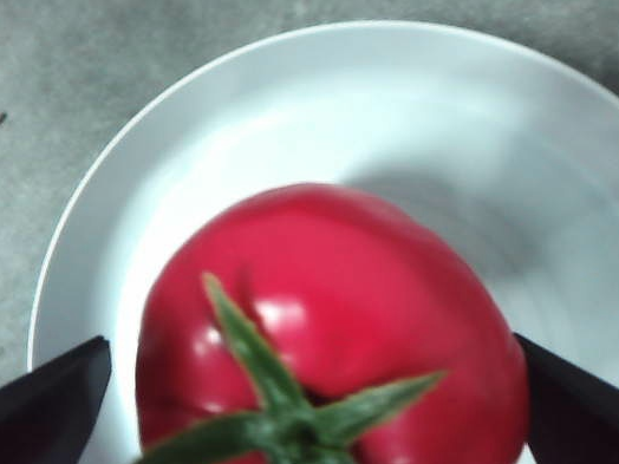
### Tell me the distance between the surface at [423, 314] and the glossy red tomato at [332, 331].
1.5 cm

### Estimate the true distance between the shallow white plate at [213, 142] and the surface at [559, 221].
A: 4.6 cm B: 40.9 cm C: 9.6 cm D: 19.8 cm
C

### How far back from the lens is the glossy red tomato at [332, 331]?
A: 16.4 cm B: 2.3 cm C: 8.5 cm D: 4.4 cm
C

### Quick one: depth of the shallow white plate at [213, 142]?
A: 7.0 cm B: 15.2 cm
B

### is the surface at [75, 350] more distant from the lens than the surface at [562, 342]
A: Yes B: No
B

